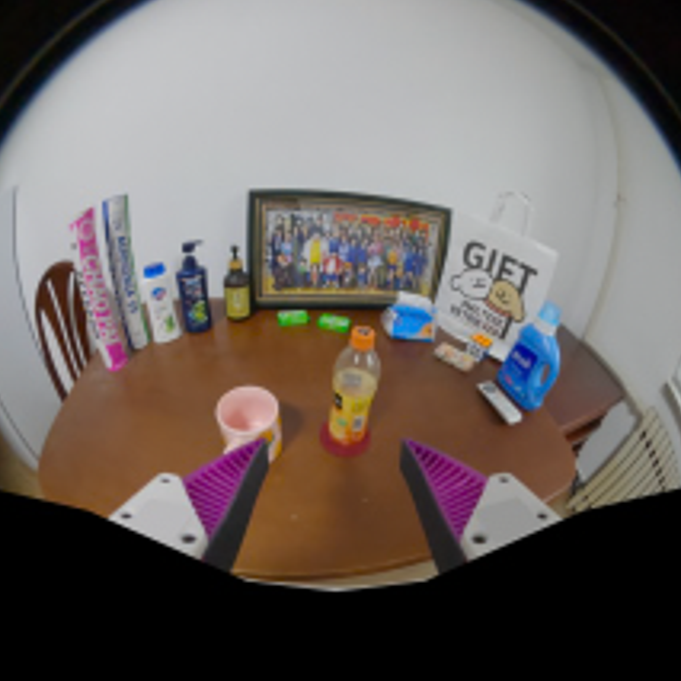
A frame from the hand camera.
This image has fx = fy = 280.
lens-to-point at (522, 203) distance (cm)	83.4
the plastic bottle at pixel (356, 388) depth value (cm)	36.8
